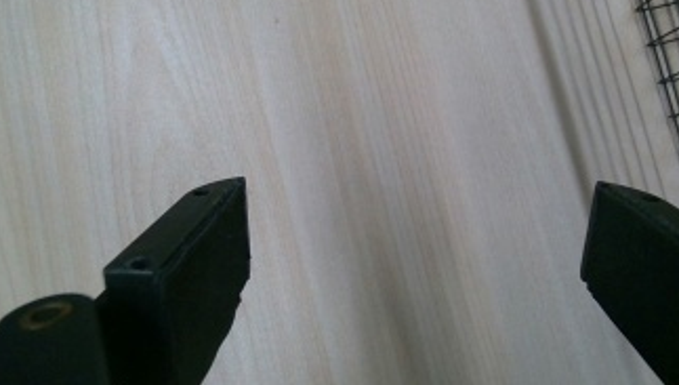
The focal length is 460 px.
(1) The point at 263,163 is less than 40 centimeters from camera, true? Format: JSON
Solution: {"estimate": true}
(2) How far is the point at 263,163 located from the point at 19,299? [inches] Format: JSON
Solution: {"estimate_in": 3.7}
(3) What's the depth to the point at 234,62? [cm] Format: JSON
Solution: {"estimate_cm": 16.0}
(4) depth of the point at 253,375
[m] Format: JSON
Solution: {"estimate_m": 0.157}
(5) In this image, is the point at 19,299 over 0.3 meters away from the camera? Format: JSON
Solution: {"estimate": false}
